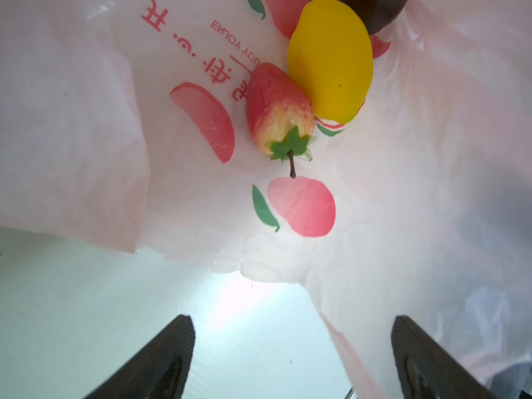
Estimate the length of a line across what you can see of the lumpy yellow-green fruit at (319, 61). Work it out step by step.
True size ≈ 6.6 cm
Edges: (288, 61), (373, 61)
Size in pixels = 373 - 288 = 85 px
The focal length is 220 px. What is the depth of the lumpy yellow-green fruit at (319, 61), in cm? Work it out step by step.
Distance from the camera = focal length · true size / size in pixels = 220 · 6.6 / 85 = 17.1 cm
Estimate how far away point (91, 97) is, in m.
0.14
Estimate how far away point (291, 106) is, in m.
0.16
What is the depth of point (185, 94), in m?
0.17
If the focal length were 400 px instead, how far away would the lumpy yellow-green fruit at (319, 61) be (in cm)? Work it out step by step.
Distance from the camera = focal length · true size / size in pixels = 400 · 6.6 / 85 = 31.1 cm
